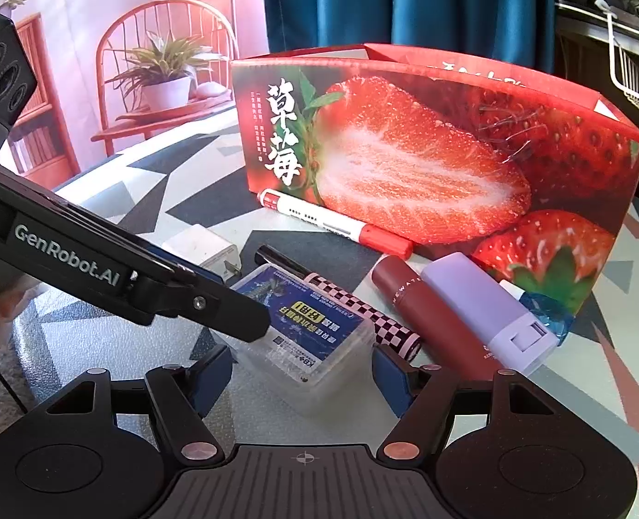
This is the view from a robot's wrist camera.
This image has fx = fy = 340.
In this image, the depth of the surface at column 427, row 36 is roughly 42 cm.
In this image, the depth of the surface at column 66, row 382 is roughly 16 cm.
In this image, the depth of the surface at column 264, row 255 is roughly 22 cm.
